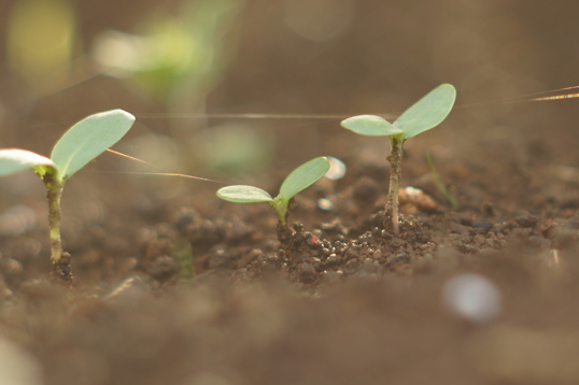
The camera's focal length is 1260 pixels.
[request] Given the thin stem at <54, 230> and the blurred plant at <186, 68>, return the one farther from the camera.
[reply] blurred plant
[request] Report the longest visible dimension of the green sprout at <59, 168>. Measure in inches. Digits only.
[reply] 1.1
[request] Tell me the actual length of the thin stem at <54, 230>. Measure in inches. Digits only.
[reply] 0.8
